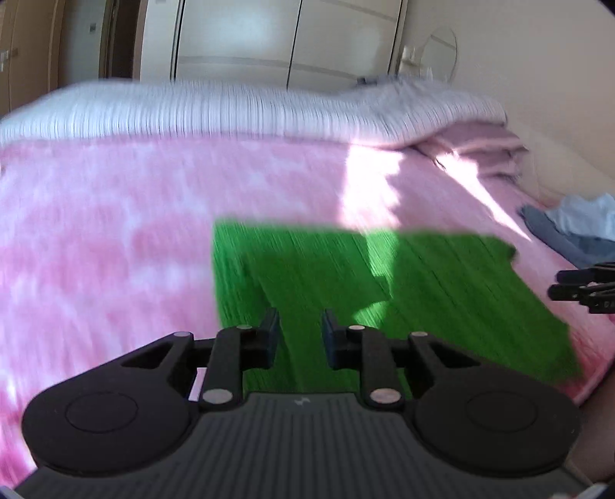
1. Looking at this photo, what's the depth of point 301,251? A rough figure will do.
11 inches
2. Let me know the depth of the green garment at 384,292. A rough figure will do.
10 inches
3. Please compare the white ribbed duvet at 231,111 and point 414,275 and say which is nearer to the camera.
point 414,275
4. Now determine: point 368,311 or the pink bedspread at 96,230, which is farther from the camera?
the pink bedspread at 96,230
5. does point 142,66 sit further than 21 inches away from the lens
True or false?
true
